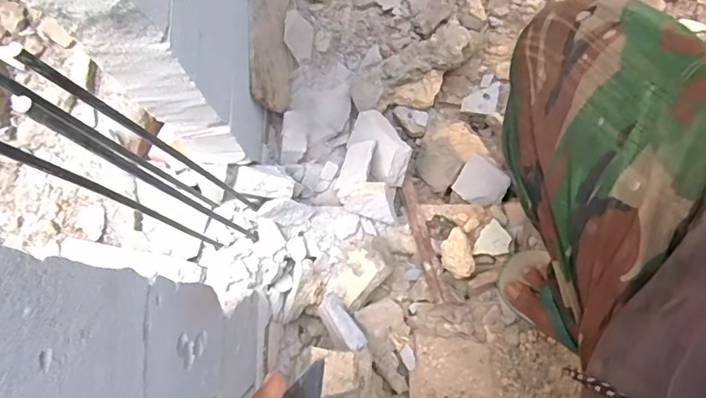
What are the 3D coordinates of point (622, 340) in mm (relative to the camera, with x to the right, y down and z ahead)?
(175, 92, 328)

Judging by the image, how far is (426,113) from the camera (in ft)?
2.859

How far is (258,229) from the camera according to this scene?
0.770m

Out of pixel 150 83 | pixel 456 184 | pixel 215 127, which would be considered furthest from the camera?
pixel 456 184

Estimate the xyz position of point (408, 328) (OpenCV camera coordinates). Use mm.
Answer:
(82, 192, 754)

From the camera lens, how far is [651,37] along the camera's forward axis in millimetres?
389

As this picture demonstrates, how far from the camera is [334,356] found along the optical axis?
24.75 inches

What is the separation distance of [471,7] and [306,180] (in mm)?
408

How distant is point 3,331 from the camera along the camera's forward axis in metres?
0.222

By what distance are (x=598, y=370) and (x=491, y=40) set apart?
0.656m

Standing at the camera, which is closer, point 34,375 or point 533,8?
point 34,375

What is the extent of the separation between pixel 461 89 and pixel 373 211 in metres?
0.286

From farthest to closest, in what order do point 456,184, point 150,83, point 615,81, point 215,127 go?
point 456,184 > point 215,127 > point 150,83 > point 615,81

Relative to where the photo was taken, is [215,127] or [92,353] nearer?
[92,353]

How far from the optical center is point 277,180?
732mm

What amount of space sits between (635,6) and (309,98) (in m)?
0.576

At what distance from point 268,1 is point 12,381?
0.706m

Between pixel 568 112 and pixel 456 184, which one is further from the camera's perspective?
pixel 456 184

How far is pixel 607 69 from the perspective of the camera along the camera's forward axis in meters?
0.395

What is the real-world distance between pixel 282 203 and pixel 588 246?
446 millimetres

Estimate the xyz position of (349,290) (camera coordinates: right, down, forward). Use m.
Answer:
(-0.005, 0.138, 0.763)

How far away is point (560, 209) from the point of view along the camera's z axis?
1.407 feet

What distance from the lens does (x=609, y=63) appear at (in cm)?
39.4
